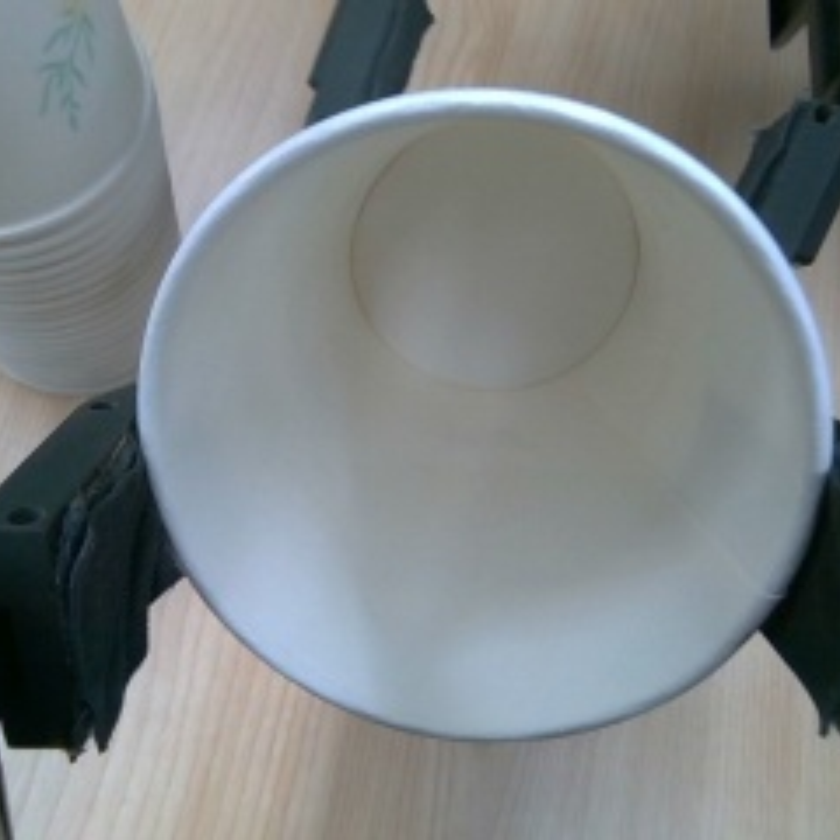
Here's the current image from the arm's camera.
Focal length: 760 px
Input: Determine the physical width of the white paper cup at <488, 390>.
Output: 0.071 m
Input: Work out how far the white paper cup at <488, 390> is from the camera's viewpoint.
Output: 0.154 m
